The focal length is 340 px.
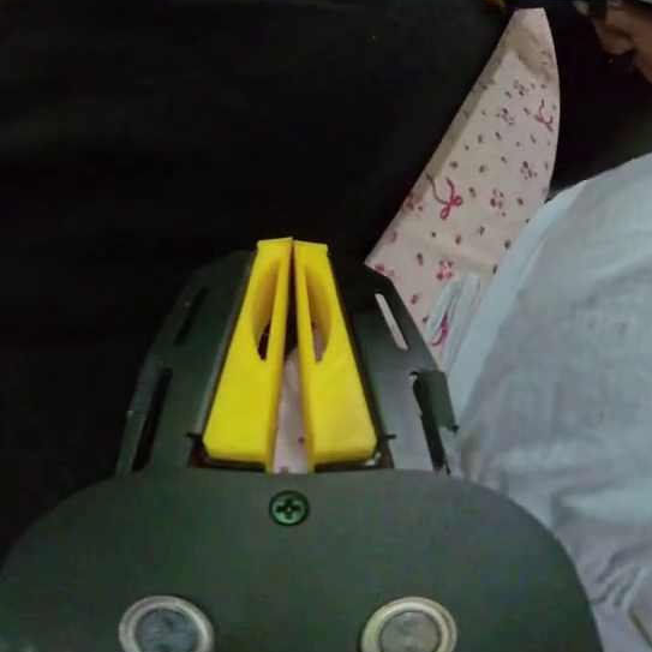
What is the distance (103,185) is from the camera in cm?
15.9

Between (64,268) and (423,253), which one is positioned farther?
(423,253)

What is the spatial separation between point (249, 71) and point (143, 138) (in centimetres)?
8.3

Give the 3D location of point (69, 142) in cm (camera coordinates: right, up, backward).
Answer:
(-15.7, 10.4, -14.6)

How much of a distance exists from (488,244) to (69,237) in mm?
301

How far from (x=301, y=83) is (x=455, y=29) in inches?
6.41

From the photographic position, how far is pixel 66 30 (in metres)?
0.129

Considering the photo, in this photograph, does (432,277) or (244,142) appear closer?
(244,142)

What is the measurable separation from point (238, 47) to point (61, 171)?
14.2 centimetres

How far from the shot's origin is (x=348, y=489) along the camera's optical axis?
57 millimetres

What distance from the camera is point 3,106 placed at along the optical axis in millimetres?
126

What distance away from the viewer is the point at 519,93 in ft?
0.850

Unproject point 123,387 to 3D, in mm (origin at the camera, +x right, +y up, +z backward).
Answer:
(-120, -42, -182)

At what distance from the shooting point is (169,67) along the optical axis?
0.157 m

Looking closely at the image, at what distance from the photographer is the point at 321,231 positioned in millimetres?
204

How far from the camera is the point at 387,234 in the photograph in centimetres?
23.3

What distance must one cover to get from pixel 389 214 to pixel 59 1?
30.9 centimetres

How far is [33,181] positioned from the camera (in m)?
0.144

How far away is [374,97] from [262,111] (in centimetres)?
8.1

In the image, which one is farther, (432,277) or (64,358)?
(432,277)

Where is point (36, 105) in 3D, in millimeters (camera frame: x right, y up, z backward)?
(-189, 133, -135)
